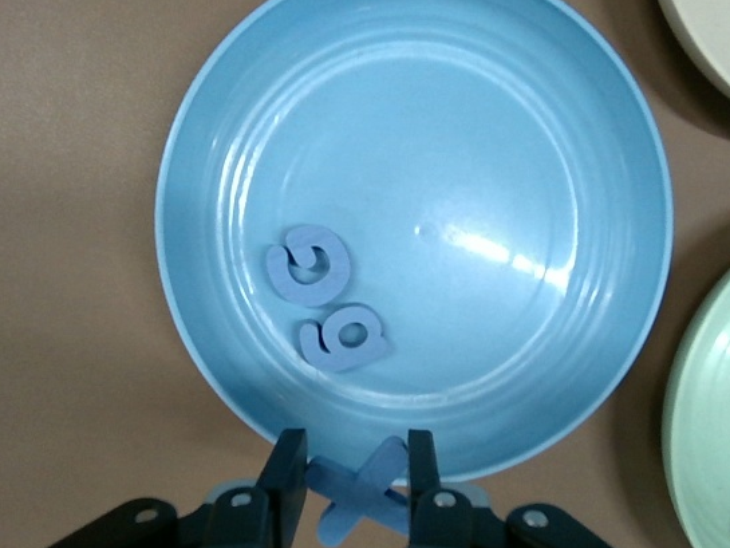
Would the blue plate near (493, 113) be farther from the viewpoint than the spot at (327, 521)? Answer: yes
